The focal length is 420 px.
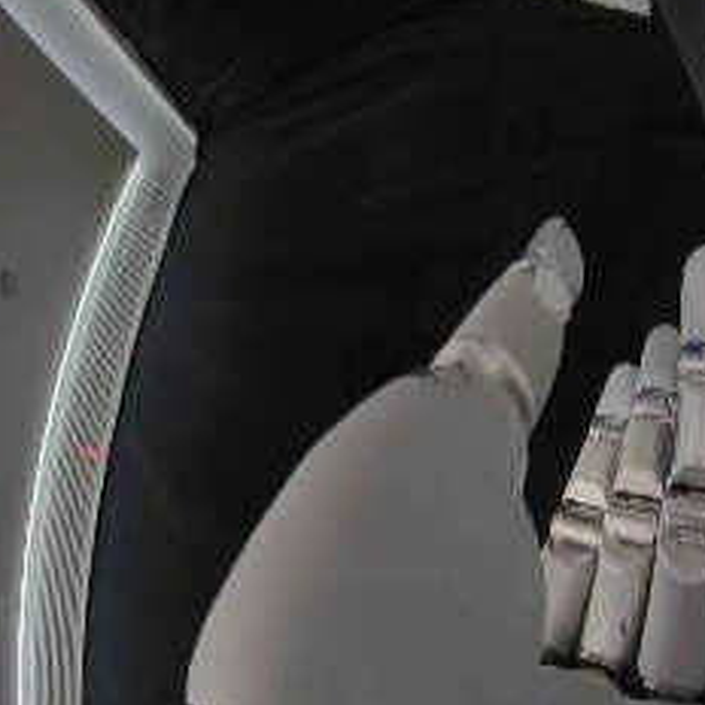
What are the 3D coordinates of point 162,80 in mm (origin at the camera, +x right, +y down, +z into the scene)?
(-918, -978, 1727)

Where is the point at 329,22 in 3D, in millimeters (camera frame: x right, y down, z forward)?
(-148, -984, 1421)

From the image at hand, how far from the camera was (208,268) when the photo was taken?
1400 mm

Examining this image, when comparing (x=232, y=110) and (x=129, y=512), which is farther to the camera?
(x=232, y=110)

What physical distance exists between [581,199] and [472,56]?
0.60 metres

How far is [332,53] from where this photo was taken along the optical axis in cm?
151.0

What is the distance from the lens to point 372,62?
135.6cm

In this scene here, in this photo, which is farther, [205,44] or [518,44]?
[205,44]

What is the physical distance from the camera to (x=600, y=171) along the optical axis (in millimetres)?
721

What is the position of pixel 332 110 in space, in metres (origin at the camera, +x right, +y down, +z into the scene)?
(-0.097, -0.651, 1.352)

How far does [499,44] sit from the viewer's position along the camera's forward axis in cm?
105.4

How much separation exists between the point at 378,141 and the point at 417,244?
14.93 inches

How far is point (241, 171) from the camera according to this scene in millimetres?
1538

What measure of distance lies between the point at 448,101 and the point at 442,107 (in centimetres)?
2.3

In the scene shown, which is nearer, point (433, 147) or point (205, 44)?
point (433, 147)

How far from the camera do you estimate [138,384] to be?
56.21 inches

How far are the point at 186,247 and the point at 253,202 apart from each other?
1.165ft

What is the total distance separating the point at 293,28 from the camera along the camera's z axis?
4.791 feet

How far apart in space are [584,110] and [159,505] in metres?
1.38

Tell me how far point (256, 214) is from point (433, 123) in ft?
2.00

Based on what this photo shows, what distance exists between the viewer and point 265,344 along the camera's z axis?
1.08 m
